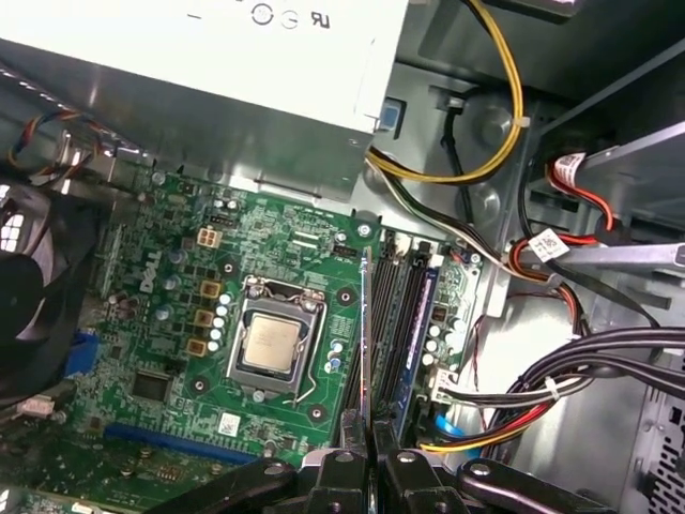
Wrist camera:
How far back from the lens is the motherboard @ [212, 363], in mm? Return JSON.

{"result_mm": 264}

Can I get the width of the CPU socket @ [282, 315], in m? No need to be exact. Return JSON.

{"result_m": 0.05}

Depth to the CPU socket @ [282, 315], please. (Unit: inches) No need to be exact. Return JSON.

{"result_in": 10}

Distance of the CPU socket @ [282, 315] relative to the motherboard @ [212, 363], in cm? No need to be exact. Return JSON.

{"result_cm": 5}

